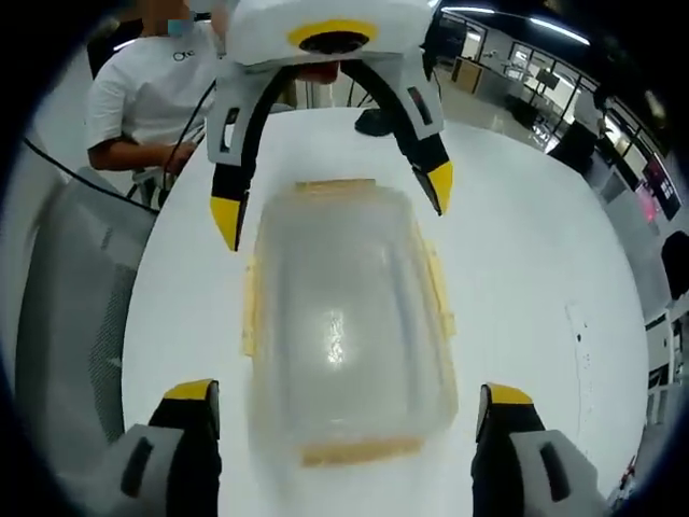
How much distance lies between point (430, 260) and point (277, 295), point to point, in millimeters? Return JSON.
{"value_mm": 152}

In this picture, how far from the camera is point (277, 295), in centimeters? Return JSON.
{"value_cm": 19.4}

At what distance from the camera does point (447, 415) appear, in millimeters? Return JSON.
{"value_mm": 152}

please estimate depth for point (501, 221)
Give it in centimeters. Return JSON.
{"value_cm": 25.4}

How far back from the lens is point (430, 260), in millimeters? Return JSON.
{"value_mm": 219}

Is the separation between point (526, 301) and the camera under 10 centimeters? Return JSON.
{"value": false}

